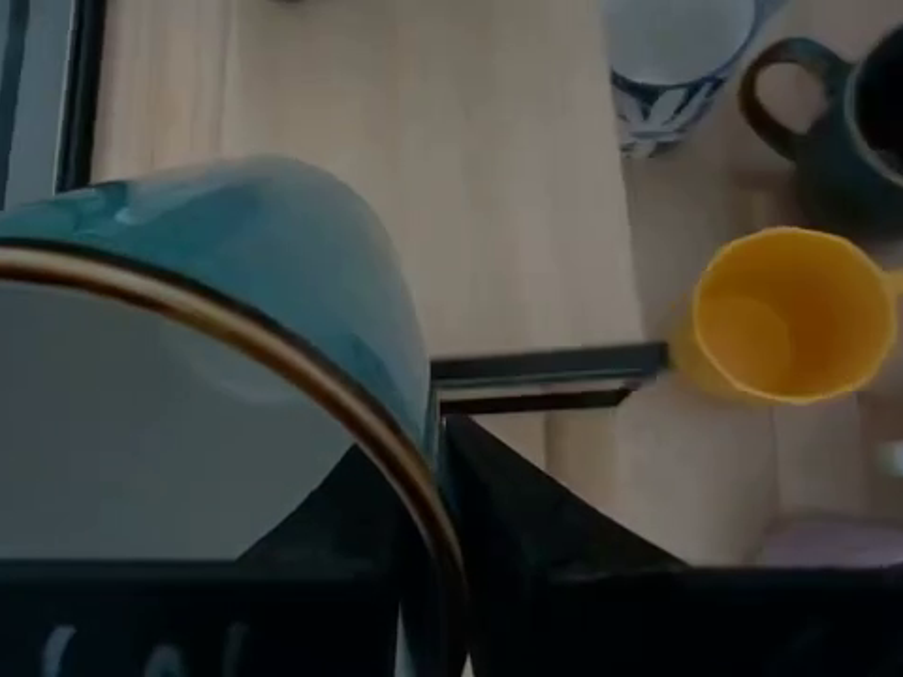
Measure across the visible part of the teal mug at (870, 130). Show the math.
Actual size ≈ 9.2 cm
Edge pixels: (857, 63), (892, 238)
Size in the image = √((892 - 857)² + (238 - 63)²) = 178 px
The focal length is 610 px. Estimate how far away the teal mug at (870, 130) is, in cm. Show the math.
Distance = focal length × actual size / size in the image = 610 × 9.2 / 178 = 31.5 cm
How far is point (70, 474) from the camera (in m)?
0.140
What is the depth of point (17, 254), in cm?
6.7
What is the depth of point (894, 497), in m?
0.355
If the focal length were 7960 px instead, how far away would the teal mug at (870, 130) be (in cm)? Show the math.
Distance = focal length × actual size / size in the image = 7960 × 9.2 / 178 = 411.4 cm
